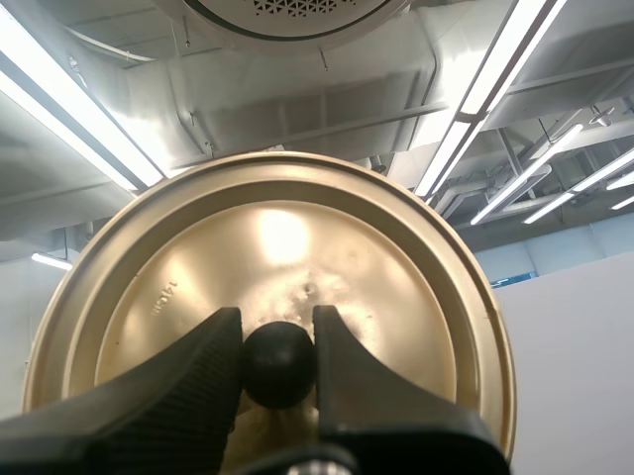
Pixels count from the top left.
Prompt: Along the viewing direction, how far away is the surface at (554, 88)?
Response: 7.8 ft.

Prompt: What's the range from the camera to the surface at (470, 153)?
Response: 12.3 ft.

Prompt: Is it the surface at (576, 225) or the surface at (54, 56) that's closer to the camera?
Response: The surface at (54, 56).

Prompt: What is the direct line distance between the surface at (470, 153) and the surface at (576, 225)?
Response: 8.1 ft.

